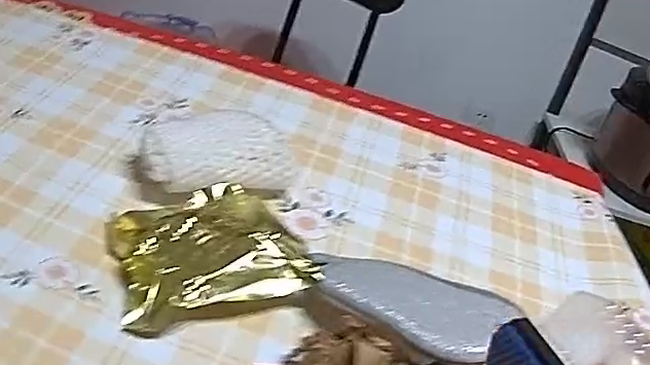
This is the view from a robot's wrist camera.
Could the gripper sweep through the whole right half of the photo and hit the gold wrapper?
no
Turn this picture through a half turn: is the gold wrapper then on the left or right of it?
right
